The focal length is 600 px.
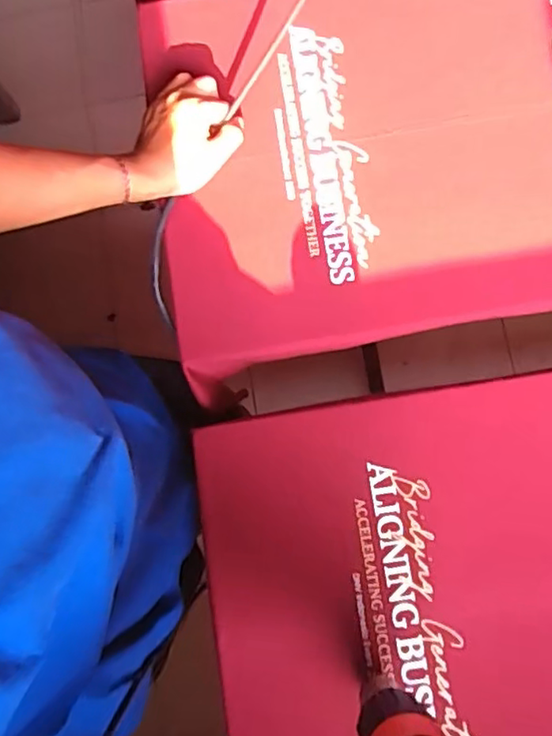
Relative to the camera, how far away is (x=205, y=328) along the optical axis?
590 mm

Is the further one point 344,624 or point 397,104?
point 397,104

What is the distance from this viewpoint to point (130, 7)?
6.344ft

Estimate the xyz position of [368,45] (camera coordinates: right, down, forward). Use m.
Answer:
(0.101, -0.350, 0.630)

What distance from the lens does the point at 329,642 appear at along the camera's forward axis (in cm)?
55.4

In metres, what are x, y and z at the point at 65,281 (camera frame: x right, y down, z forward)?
(-0.523, -0.226, 1.523)

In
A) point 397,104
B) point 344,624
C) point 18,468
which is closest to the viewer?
point 18,468

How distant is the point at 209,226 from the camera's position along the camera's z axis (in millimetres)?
611

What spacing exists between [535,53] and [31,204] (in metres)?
0.528

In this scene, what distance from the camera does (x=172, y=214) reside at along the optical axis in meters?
0.613

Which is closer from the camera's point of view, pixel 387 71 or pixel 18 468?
pixel 18 468

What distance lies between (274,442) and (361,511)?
102 millimetres

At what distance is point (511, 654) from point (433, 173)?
45.5cm

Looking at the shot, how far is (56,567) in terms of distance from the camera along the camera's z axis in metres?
0.369

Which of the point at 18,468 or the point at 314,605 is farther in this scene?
the point at 314,605

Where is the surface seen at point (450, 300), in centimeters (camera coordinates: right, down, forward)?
(16.6, -6.7, 56.3)

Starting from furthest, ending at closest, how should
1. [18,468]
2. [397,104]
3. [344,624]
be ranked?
[397,104] → [344,624] → [18,468]

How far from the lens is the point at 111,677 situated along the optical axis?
0.495 meters

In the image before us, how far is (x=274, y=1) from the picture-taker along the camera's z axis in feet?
2.109

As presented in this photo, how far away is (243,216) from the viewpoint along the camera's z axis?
608mm

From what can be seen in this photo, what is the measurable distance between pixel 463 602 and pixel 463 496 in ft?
0.298

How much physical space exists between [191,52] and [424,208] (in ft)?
0.993

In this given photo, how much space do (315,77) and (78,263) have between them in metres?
1.033
